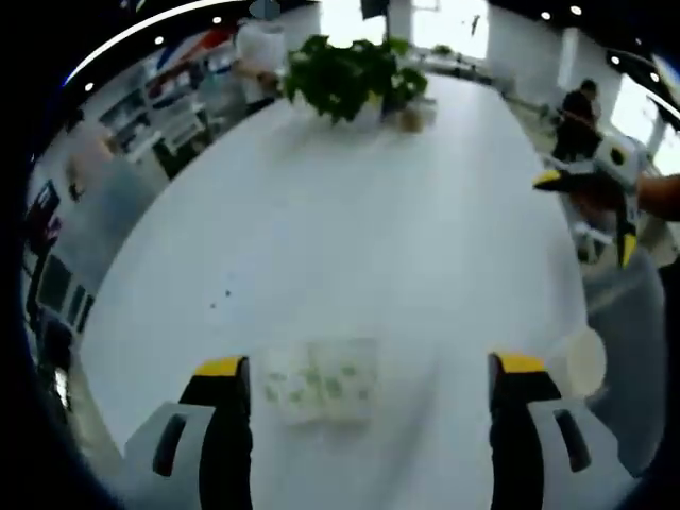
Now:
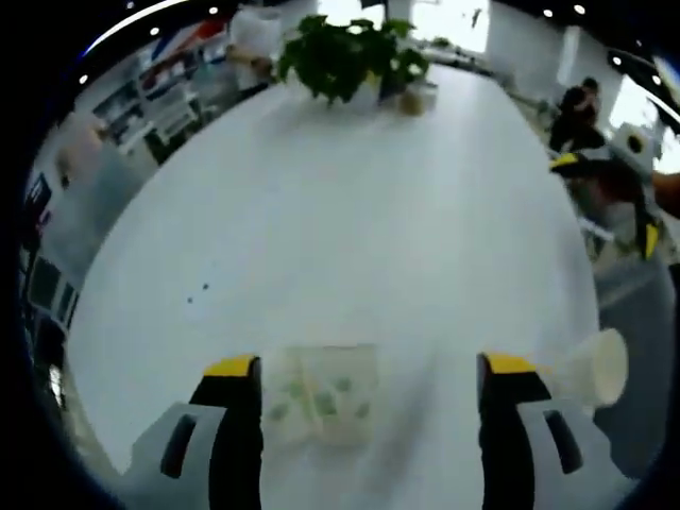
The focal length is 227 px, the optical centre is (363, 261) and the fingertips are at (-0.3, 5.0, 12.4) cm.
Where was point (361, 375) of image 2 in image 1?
[364, 364]
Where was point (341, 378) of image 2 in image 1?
[347, 366]
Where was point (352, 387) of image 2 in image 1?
[356, 374]
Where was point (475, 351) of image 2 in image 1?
[484, 350]
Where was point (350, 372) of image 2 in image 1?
[354, 361]
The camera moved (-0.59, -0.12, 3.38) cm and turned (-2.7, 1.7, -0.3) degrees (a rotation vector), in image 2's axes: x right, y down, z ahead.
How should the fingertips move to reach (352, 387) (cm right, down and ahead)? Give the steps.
Match in image 1: (356, 374)
Lens distortion: too large to triangulate
Depth by eye ≈ 15.0 cm
Right of the camera ≈ -0.8 cm
Down from the camera ≈ 9.4 cm
Offset = (right, down, depth) - fingertips = (-0.8, 9.4, 15.0) - (-0.3, 5.0, 12.4) = (-0.5, 4.4, 2.6) cm
Would the fingertips close on that exact spot? no
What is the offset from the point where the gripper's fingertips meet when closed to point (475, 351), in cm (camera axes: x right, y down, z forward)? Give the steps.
Match in image 1: (484, 350)
Lens distortion: too large to triangulate
Depth by eye ≈ 20.8 cm
Right of the camera ≈ 12.0 cm
Down from the camera ≈ 9.6 cm
Offset = (right, down, depth) - fingertips = (12.0, 9.6, 20.8) - (-0.3, 5.0, 12.4) = (12.3, 4.6, 8.4) cm
Would the fingertips close on that exact spot? no
